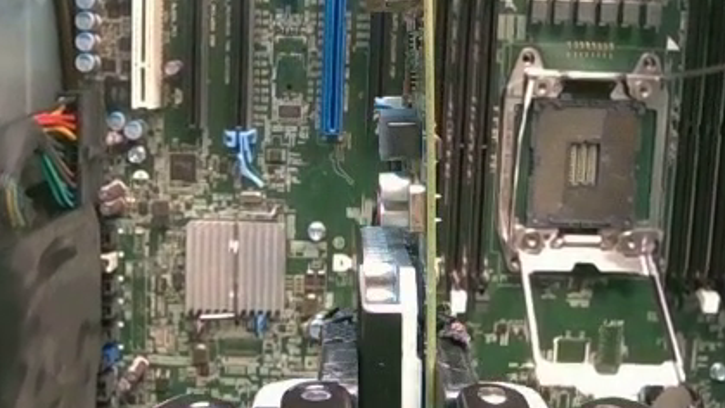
If the robot picked up the gpu, it would carry it to the green motherboard seen at <255, 57> by moving it to the left in the frame.
the depth move for the empty CPU socket to reach the gpu, relative to the camera, is closer
Carrying the green motherboard seen at <255, 57> to the empty CPU socket means a horizontal move to the right in the frame.
Judged by distance to the camera, the green motherboard seen at <255, 57> versus the gpu is farther.
In this shot, the vertical image direction of the empty CPU socket with respect to the gpu is up.
For the gpu versus the green motherboard seen at <255, 57> in the camera frame, the vertical direction is down.
